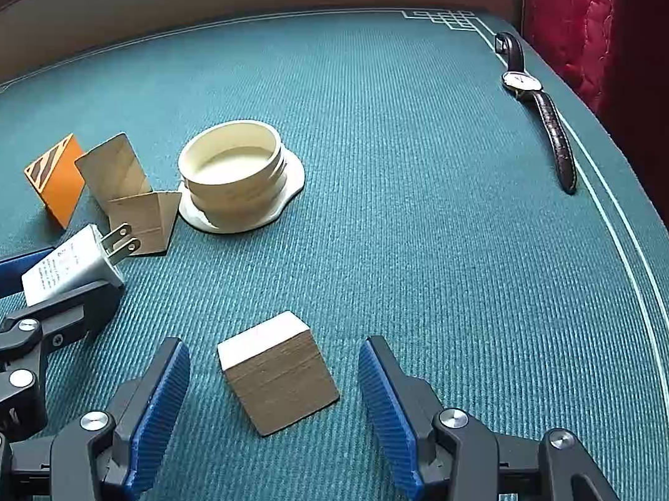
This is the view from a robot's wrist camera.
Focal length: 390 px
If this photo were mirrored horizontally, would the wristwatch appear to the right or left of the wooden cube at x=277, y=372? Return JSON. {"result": "left"}
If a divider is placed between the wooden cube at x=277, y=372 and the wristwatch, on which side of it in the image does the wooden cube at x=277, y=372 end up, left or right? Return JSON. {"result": "left"}
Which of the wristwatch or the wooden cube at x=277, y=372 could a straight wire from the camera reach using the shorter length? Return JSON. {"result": "the wooden cube"}
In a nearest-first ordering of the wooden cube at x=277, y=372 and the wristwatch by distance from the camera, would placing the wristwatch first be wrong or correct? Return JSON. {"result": "wrong"}
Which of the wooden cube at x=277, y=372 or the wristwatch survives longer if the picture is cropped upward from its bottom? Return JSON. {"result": "the wristwatch"}
